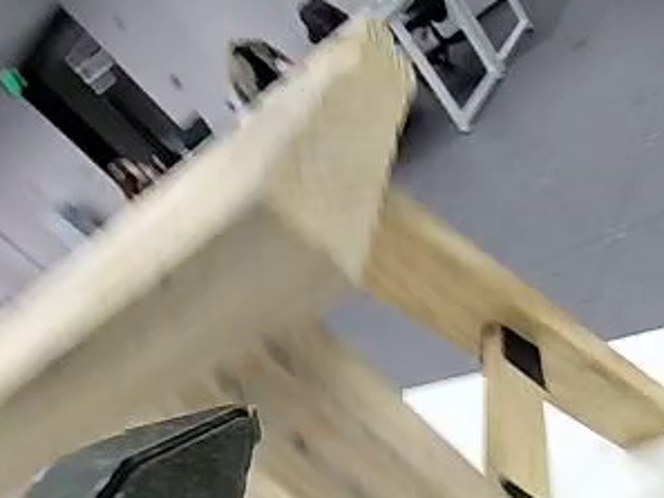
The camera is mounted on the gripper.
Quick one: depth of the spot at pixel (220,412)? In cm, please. The range from the camera to the spot at pixel (220,412) is 10.0 centimetres.
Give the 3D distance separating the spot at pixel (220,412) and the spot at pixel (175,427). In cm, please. Straight-line distance, the spot at pixel (220,412) to the spot at pixel (175,427): 1.0 centimetres.
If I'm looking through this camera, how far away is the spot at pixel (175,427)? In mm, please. The distance from the camera to the spot at pixel (175,427) is 90 millimetres.
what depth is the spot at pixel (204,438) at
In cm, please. The estimated depth of the spot at pixel (204,438) from the camera is 8.8 centimetres.
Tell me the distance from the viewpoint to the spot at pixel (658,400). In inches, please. The depth of the spot at pixel (658,400) is 12.4 inches.
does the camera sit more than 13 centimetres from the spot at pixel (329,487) Yes.
